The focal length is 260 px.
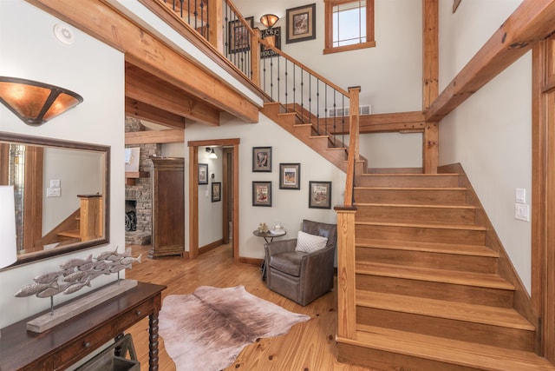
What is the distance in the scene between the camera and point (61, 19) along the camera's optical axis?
58.0 inches

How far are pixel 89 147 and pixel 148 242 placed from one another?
4.64 meters

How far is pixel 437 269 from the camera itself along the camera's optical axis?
94.8 inches

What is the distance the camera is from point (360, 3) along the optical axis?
4742 mm

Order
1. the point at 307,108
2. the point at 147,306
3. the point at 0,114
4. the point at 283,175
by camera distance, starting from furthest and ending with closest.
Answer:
the point at 307,108 > the point at 283,175 > the point at 147,306 > the point at 0,114

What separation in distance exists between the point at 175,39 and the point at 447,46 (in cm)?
358

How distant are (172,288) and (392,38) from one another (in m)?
5.25

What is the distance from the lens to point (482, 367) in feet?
5.56

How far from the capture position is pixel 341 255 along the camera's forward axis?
2027mm

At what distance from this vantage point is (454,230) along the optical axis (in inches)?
103

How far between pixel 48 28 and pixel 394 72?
4.64 m

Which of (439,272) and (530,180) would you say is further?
(439,272)

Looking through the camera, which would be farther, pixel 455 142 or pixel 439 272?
pixel 455 142

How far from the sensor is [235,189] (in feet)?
14.6

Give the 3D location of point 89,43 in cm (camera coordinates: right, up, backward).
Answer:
(-118, 89, -163)

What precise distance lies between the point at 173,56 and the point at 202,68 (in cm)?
41

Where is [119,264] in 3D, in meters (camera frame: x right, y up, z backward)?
(-0.98, -0.49, -1.61)

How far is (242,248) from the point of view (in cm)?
443

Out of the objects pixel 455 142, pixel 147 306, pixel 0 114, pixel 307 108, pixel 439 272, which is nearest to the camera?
pixel 0 114

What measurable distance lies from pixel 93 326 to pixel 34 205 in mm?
713

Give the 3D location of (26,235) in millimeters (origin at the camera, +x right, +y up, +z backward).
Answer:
(-1284, -253, -1335)

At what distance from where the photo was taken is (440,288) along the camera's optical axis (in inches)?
87.0
